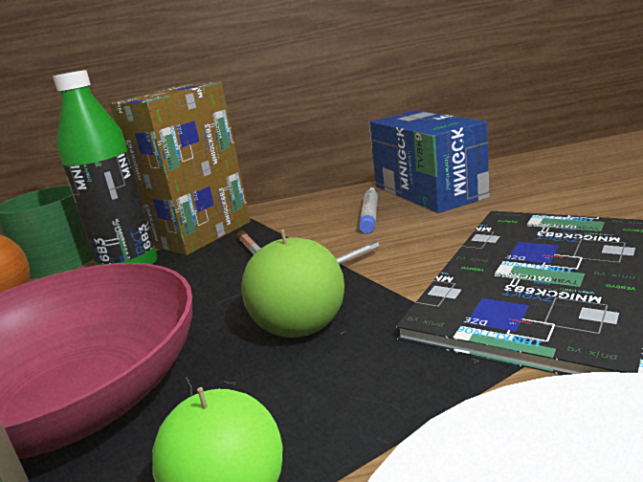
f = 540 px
How far is the book at column 554, row 294 from where the picture was taken, in cm? Number only.
=> 37.6
How far back from the lens is the bowl at column 76, row 348, in cm? Number only.
=> 40.5
How far does the camera sit from the mug at column 46, row 230, in cm? Number only.
=> 54.6
Measure the straight-line distance from the book at column 554, row 294 to the bowl at column 76, row 348. I need it in cm. Number only.
=> 34.9
The spot at column 218, row 53 vs the bottle at column 101, row 176: how much deeper into the scene is the first, in cm? Number only.
=> 30.7
what depth is the spot at column 239, row 443 at
I need it in cm. Number only.
=> 23.0
What distance separates the spot at column 218, row 53 from the bottle at column 101, row 176, in cm? Number only.
=> 38.2
